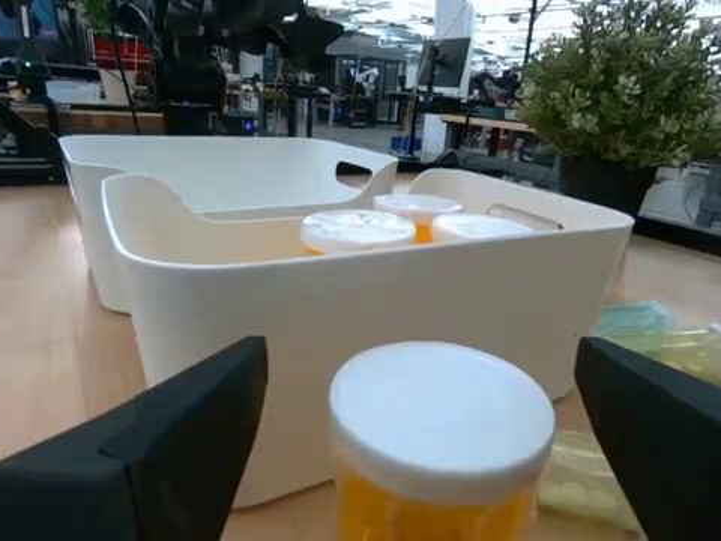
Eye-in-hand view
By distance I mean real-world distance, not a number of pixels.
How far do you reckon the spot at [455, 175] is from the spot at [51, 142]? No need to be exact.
487 millimeters
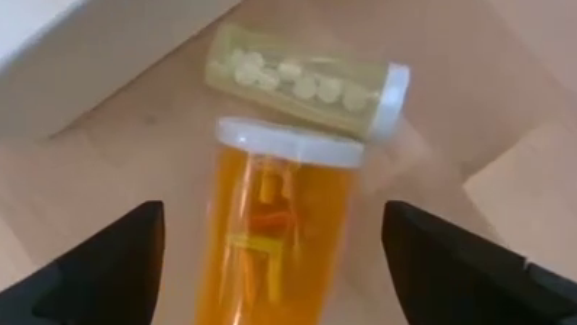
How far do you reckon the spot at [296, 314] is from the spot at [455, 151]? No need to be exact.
81 millimeters
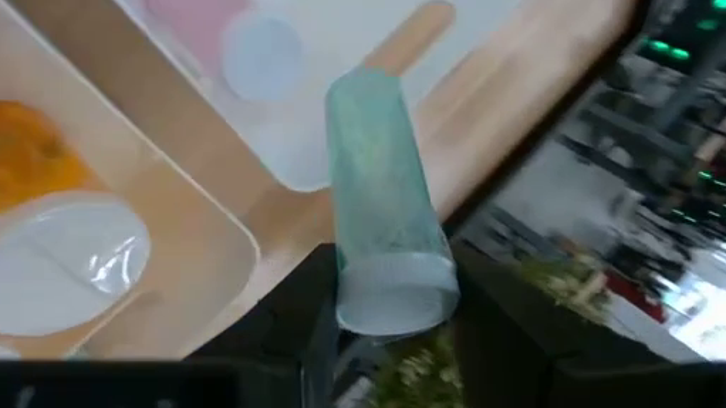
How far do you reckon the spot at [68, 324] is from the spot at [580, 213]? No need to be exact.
2913 millimeters
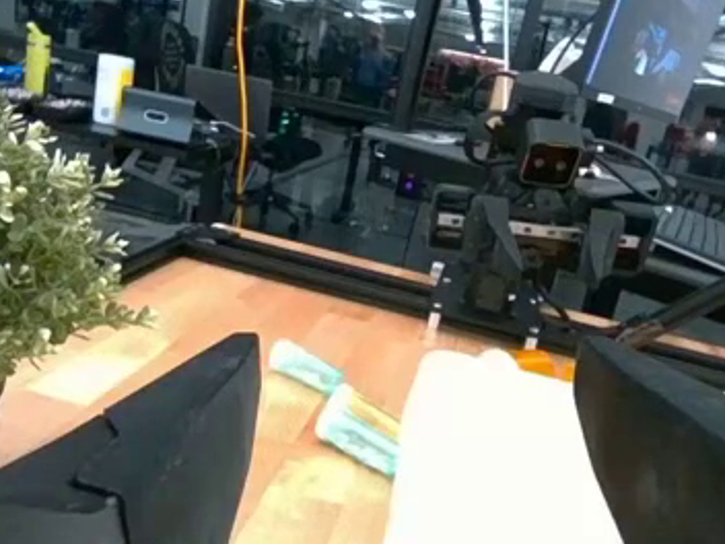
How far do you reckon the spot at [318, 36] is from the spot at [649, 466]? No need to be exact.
3394 millimeters
